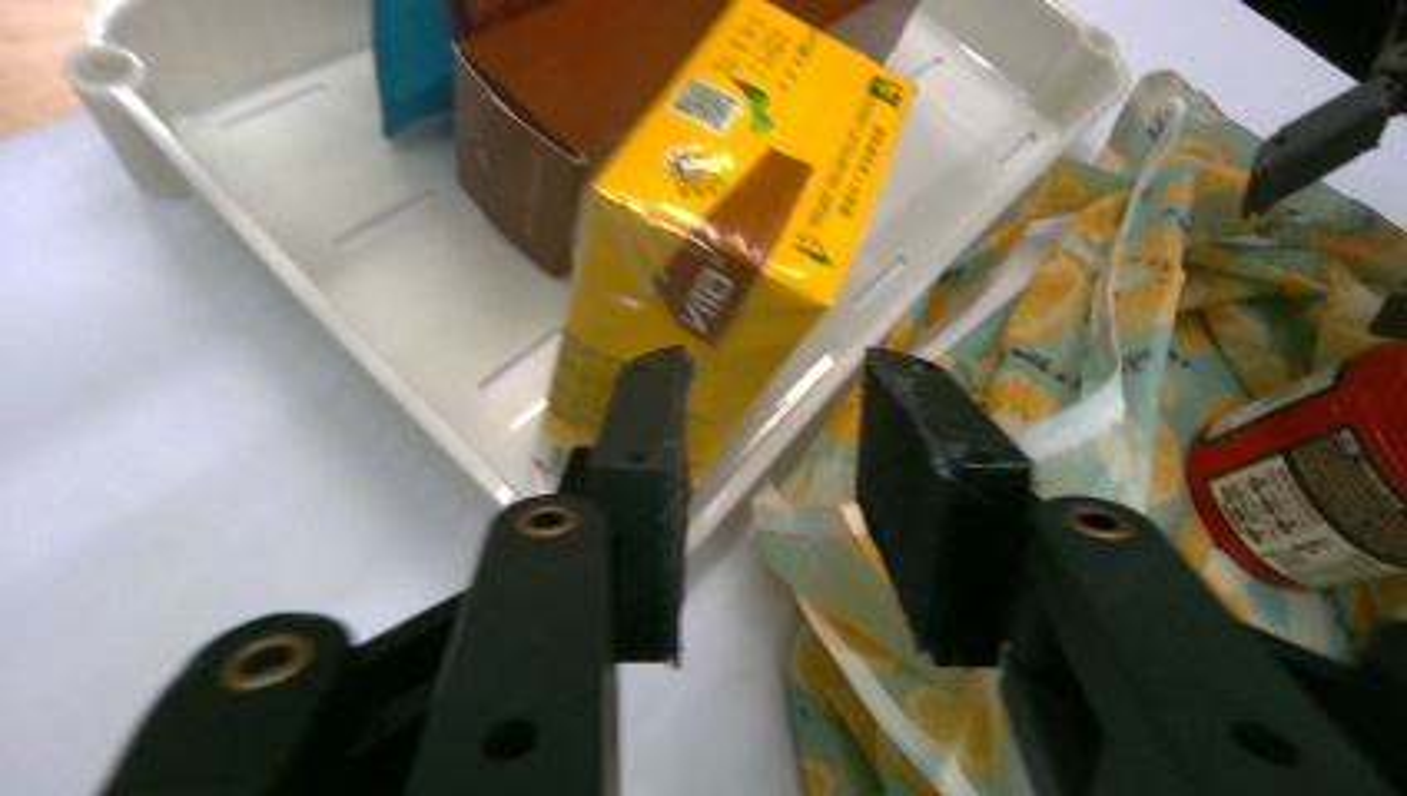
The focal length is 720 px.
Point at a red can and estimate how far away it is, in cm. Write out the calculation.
Location: (1295, 465)
Edges: (1295, 383), (1295, 585)
Span in the image = 585 - 383 = 202 px
Physical span: about 6.7 cm
Distance from the camera = focal length * physical span / span in the image = 720 * 6.7 / 202 = 23.9 cm
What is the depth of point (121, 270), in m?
0.196
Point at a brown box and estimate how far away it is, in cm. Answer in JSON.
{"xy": [565, 71], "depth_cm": 18.7}
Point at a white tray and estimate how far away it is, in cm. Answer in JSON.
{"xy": [227, 87], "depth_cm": 22.2}
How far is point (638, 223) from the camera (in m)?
0.110
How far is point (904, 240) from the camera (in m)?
0.272
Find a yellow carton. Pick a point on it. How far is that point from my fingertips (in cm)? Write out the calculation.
Where the fingertips would meet: pixel (768, 410), depth: about 11.2 cm
Yellow carton: pixel (735, 187), depth: about 11.6 cm
Forward = object depth - fingertip depth = 11.6 - 11.2 = 0.4 cm
Right of the fingertips: about -0.5 cm
Down from the fingertips: about -3.6 cm
Distance = sqrt(forward^2 + right^2 + down^2) = sqrt(0.4^2 + (-0.5)^2 + (-3.6)^2) = 3.7 cm
